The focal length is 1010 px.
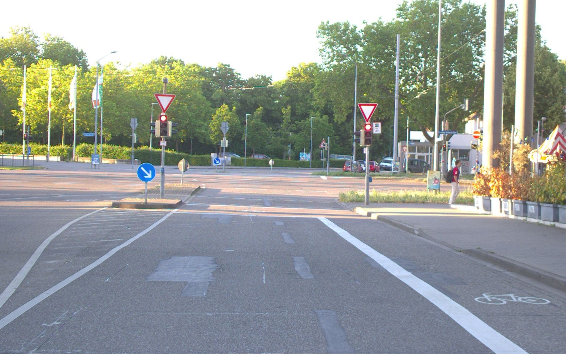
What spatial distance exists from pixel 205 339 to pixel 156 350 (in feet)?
2.04

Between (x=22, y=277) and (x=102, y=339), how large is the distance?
15.6 ft

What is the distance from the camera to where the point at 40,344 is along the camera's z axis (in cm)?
818

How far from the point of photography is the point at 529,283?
12956 millimetres

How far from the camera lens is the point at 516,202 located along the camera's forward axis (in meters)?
28.1

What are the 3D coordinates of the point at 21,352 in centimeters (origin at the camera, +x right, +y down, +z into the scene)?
(-204, 140, 795)

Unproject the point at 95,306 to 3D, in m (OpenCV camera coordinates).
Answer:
(-1.91, 1.36, 10.39)

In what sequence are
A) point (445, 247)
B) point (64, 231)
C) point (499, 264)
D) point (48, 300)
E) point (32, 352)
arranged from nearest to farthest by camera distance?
point (32, 352) → point (48, 300) → point (499, 264) → point (445, 247) → point (64, 231)

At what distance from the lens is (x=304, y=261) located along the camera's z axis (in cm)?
1557

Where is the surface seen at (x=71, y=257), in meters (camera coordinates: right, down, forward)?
(-3.24, 1.29, 15.62)

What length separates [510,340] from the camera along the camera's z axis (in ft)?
28.4

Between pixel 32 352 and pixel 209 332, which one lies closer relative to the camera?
pixel 32 352

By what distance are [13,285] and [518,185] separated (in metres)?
19.1

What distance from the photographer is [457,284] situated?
41.6 feet

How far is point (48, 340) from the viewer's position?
8.44 metres

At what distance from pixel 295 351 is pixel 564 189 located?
17.0 m

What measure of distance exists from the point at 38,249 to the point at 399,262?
601cm

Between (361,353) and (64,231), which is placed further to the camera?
(64,231)

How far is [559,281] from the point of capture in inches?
482

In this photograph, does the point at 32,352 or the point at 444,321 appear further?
the point at 444,321

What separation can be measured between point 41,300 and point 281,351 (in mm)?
3699

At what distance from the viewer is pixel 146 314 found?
32.6ft

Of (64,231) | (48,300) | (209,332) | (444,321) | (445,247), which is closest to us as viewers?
(209,332)
